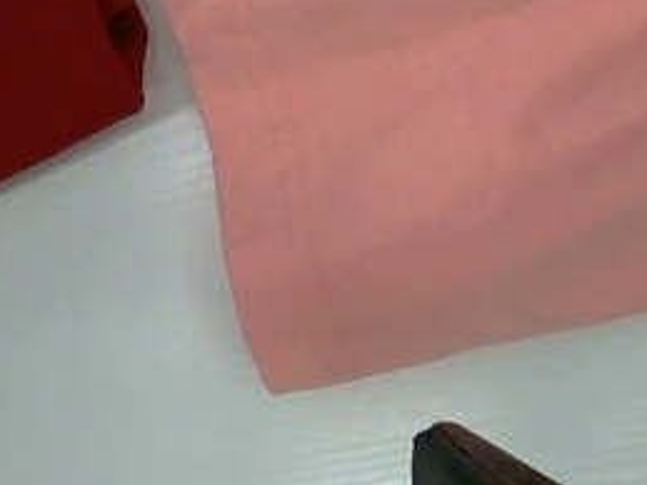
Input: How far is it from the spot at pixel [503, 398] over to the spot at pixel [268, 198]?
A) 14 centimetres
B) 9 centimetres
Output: B) 9 centimetres
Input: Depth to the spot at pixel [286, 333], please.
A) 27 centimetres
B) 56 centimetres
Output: A) 27 centimetres
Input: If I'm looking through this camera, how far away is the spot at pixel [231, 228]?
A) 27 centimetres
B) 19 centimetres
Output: A) 27 centimetres
